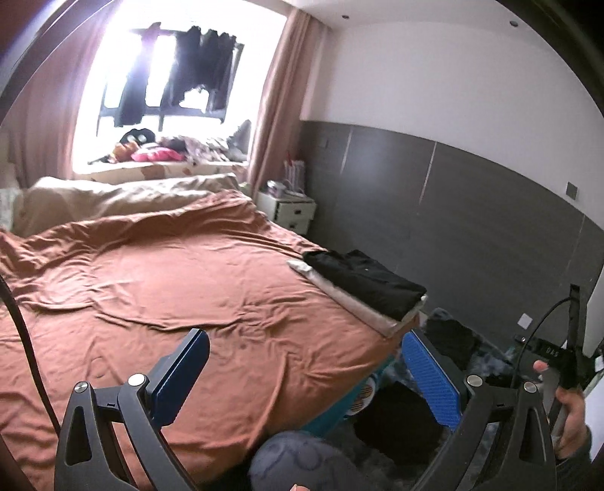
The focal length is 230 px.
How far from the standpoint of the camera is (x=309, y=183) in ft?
6.697

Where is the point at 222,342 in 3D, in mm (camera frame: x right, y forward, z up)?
(-174, 462, -177)

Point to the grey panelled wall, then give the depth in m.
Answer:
[453, 212], 1.239 m

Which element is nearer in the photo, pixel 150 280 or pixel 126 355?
pixel 126 355

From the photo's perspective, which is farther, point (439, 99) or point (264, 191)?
point (264, 191)

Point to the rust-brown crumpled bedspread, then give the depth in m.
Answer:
[159,287], 0.578 m

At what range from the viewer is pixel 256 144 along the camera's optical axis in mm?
1745

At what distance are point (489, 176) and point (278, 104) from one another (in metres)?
1.692

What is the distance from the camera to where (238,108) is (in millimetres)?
1985

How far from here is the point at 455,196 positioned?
1212 millimetres

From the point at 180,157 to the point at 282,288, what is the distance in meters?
1.570

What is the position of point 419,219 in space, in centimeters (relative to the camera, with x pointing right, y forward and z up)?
(79.4, 141.6, 28.4)

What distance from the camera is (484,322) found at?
114.4cm

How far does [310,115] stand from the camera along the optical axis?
1911 mm

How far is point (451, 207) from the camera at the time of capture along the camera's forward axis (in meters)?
1.242

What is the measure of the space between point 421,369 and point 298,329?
48.0 centimetres

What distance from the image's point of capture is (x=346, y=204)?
1814 mm

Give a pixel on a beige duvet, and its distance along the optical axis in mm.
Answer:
(113, 196), 886 mm

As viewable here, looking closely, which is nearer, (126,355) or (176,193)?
(126,355)

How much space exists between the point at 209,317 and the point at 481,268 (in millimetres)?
1490
